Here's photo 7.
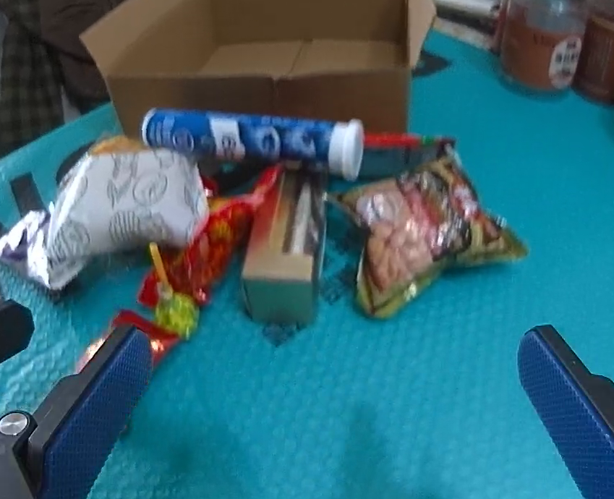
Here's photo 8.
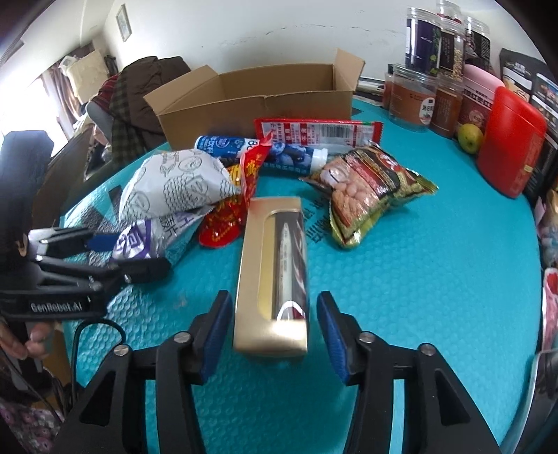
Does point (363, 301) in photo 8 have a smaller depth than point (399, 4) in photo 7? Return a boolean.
true
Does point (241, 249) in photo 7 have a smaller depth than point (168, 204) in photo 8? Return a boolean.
false
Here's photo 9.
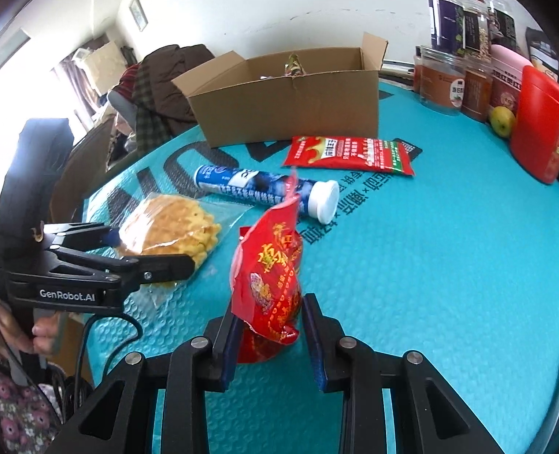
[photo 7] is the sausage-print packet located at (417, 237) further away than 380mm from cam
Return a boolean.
false
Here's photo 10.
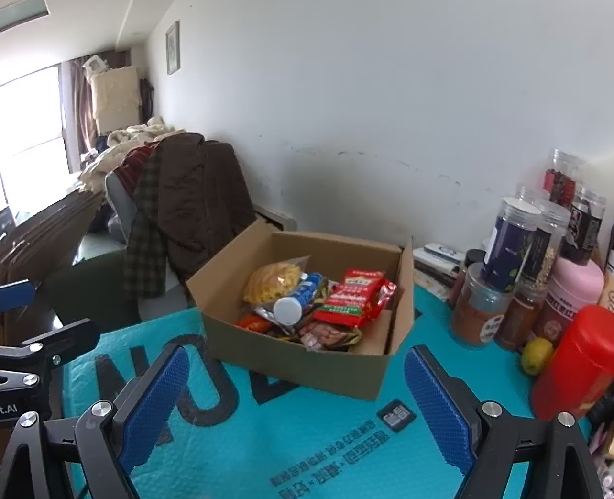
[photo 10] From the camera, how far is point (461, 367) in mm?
356mm
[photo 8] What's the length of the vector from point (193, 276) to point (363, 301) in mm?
133mm
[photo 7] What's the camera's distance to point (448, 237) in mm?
234mm
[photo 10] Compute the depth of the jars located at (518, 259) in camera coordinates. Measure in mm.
301mm
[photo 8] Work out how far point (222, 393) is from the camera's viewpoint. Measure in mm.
110mm
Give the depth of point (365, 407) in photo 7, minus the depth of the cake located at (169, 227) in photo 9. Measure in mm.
60mm
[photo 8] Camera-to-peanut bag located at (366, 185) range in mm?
152mm
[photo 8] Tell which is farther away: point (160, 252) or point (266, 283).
point (160, 252)
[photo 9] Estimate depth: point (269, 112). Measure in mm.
237mm
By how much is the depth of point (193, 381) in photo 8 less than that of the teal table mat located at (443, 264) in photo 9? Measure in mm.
68mm
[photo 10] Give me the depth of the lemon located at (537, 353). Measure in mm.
310mm
